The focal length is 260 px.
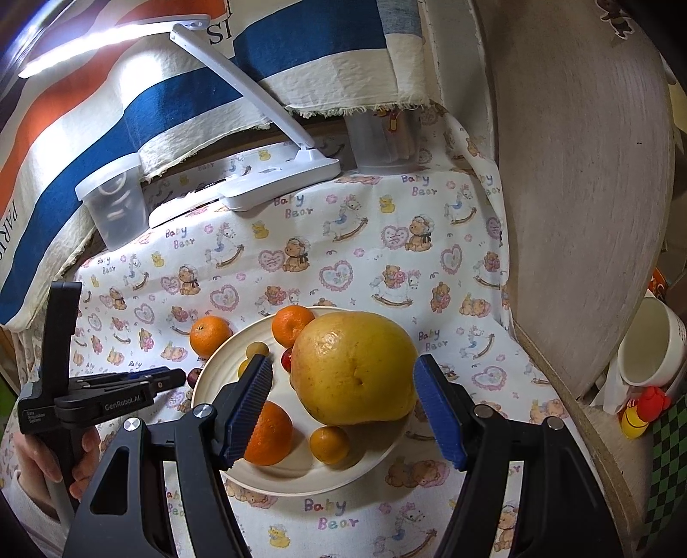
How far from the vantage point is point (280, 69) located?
0.168 metres

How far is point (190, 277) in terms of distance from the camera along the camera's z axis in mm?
265

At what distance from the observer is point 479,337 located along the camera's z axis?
0.885 ft

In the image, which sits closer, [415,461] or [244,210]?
[415,461]

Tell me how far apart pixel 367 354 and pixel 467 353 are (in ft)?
0.559

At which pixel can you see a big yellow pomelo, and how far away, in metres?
[354,369], 0.140 metres

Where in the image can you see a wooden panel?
(580, 193)

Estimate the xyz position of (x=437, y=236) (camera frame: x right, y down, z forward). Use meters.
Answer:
(0.099, -0.056, 0.261)

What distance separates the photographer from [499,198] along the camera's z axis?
0.741ft

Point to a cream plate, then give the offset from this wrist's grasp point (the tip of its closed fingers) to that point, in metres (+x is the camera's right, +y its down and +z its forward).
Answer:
[378, 459], offset (0.021, 0.069, 0.009)

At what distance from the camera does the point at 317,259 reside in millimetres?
276

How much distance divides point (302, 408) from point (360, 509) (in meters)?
0.099

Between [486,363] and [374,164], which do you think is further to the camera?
[374,164]

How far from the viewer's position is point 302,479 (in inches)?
5.84

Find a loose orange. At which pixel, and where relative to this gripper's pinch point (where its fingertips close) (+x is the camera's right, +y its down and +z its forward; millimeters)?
(209,335), offset (-145, 13, 126)

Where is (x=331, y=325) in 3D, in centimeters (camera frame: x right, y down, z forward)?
(-0.7, 2.2, 16.1)

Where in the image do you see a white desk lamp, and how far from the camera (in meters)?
(279,185), 0.236 meters

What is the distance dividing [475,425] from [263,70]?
11.63 inches

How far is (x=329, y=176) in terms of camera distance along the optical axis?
0.262m

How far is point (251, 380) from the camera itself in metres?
0.093

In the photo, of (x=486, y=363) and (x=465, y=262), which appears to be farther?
(x=465, y=262)

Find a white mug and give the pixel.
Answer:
[653,344]

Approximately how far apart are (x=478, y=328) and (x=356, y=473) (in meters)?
0.220
